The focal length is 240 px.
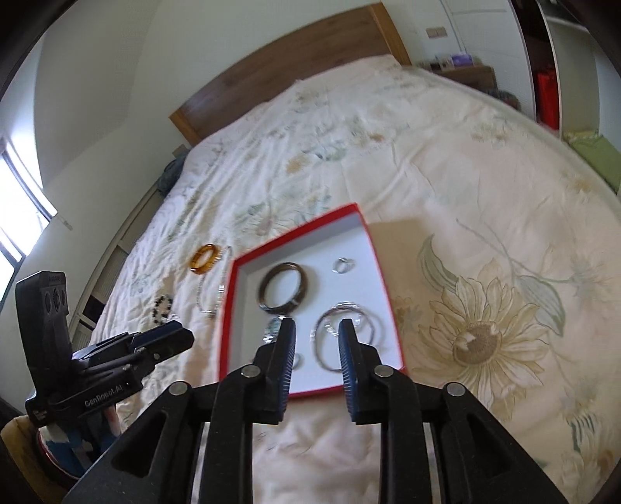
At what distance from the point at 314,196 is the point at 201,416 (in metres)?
0.390

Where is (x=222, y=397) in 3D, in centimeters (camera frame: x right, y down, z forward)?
(-2.9, 4.2, 6.2)

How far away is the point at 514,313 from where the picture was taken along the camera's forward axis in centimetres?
15.9

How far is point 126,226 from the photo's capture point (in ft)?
4.742

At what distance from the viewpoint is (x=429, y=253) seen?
24.5 cm

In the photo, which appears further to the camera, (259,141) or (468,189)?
(259,141)

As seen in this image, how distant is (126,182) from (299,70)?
5.343 feet

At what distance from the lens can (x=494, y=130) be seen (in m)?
0.284

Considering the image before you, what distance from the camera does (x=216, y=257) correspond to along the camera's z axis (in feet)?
1.514

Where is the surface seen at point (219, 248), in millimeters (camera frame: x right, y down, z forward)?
(-204, -33, 474)

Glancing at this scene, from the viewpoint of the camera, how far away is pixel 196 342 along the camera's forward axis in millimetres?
339

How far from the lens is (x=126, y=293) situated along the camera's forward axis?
63.7 centimetres

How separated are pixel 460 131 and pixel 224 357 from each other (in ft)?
1.711

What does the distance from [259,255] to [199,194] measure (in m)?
0.675

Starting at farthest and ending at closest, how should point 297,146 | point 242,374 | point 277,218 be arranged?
point 297,146
point 277,218
point 242,374

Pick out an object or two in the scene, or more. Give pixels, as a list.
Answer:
- dark bead bracelet [162, 306]
- amber bangle [205, 259]
- small ring [344, 266]
- silver bangle [313, 337]
- window [16, 217]
- dark bangle [282, 285]

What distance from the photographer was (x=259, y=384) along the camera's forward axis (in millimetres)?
73

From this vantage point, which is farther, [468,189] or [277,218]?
[277,218]
